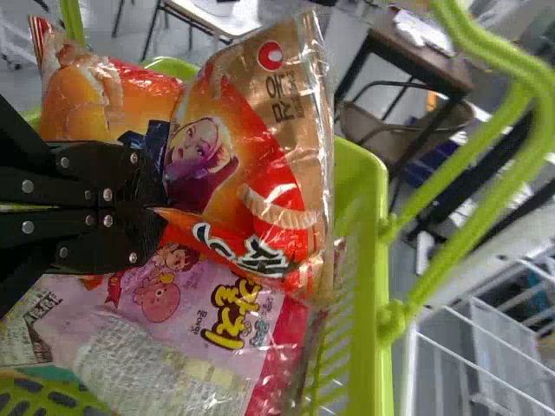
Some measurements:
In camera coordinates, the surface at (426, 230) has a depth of 2112 millimeters.
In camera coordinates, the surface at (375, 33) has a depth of 982 millimeters.
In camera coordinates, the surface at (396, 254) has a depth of 1910 millimeters.
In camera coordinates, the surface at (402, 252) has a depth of 1935 millimeters.
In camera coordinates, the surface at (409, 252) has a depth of 1954 millimeters.
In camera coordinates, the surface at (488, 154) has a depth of 1670 millimeters.
